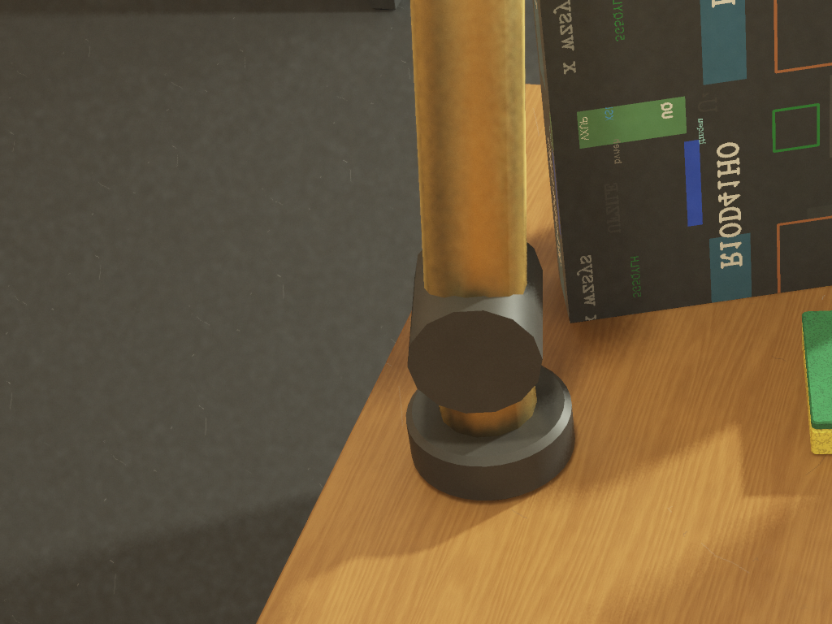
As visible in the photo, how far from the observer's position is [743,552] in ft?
3.76

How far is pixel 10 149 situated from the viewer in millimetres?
2798

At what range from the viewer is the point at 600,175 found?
1.25m

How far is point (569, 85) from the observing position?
1212mm

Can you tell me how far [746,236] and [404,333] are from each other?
22.9cm

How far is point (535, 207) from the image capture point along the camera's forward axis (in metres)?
1.43

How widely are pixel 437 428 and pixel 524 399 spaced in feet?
0.18

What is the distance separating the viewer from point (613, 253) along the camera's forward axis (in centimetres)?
129.1

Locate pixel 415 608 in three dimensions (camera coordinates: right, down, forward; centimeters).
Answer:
(0.0, 16.6, 114.2)

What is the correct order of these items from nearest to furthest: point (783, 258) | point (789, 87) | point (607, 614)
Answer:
point (607, 614) → point (789, 87) → point (783, 258)

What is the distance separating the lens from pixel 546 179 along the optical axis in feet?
4.77

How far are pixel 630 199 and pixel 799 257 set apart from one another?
0.405 ft

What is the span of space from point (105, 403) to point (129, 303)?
185 mm

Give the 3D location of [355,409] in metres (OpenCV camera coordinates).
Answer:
(-0.068, 0.109, 2.283)

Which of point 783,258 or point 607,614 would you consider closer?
point 607,614

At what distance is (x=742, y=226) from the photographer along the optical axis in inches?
50.62

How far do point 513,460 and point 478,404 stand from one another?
0.04m

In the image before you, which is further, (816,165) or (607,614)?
(816,165)

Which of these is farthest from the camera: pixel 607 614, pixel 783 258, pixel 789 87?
pixel 783 258

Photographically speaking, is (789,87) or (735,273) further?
(735,273)

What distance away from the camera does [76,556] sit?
2.15m

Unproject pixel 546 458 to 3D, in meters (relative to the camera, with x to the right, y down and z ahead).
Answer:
(0.076, 0.085, 1.193)

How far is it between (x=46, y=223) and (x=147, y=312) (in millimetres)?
261
